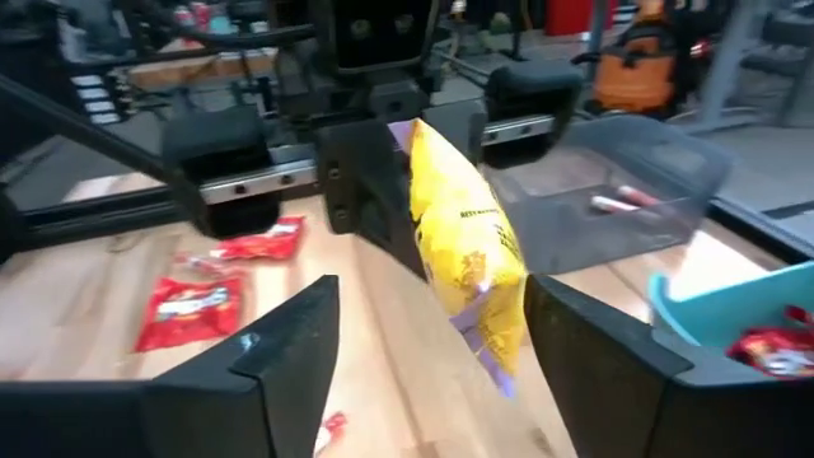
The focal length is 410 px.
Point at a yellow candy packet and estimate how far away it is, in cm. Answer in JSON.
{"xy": [464, 234], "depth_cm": 10.0}
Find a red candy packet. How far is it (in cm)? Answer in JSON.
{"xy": [272, 246], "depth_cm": 42.7}
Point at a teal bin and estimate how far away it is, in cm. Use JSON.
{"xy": [710, 317], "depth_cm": 27.2}
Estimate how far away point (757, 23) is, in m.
2.426
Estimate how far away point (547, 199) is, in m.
0.329
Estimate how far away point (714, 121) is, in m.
2.487
